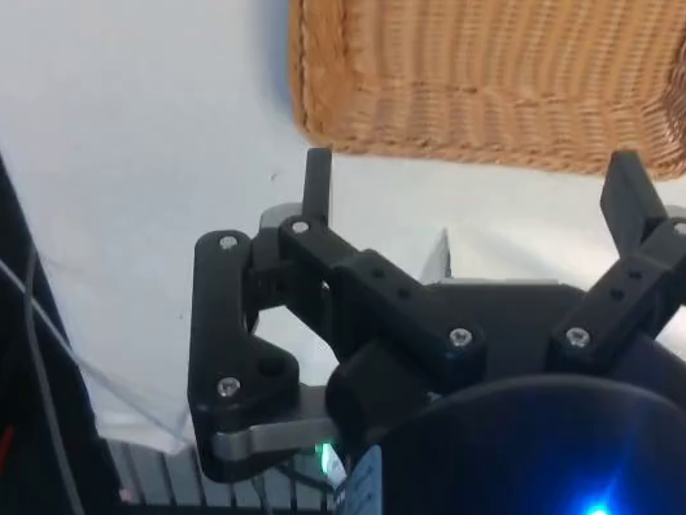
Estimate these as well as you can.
The estimated distance from the spot at pixel (279, 514) to the basket at (501, 51) is 28.9 inches.
Along the camera's viewing axis, the basket at (501, 51) is 21.9 inches out.
The z-distance from the camera to the spot at pixel (218, 510) is 42.6 inches.
The scene depth at the spot at pixel (519, 215) is 26.5 inches.
From where the picture was taken, the spot at pixel (279, 514) is about 41.9 inches away.
Looking through the camera, the spot at pixel (540, 226) is about 26.8 inches away.
Between the spot at pixel (126, 317) and the spot at pixel (227, 161), the one that comes first in depth is the spot at pixel (227, 161).
